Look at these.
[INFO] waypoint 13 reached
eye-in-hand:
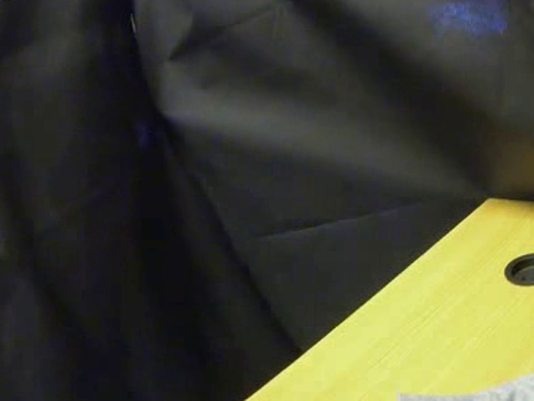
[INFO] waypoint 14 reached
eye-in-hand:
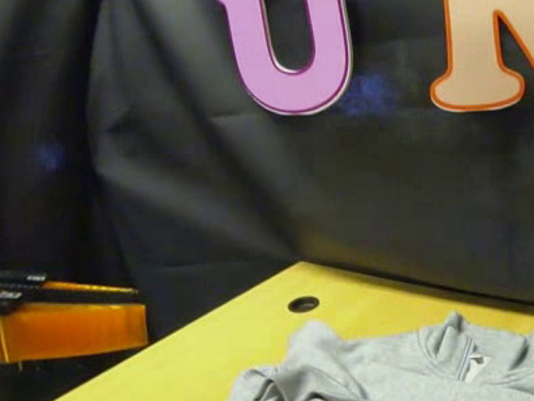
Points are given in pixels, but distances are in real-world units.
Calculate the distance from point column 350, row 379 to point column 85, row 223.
~88.9 cm.
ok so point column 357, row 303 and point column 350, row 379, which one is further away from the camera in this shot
Point column 357, row 303.
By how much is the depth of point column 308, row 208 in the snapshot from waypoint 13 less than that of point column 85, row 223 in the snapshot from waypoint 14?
39.8 cm.
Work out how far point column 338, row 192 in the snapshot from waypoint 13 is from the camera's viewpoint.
~65.5 cm.
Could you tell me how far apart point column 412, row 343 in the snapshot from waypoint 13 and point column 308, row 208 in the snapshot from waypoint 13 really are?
~37.9 cm.
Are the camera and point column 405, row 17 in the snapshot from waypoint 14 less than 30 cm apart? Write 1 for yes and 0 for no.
0
